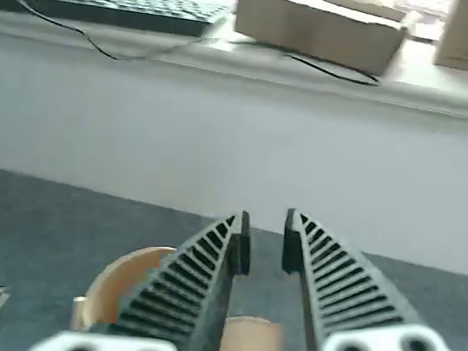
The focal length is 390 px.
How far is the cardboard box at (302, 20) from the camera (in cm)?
44.4
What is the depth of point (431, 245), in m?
0.535
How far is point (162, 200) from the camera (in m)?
0.606
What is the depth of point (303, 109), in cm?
48.4
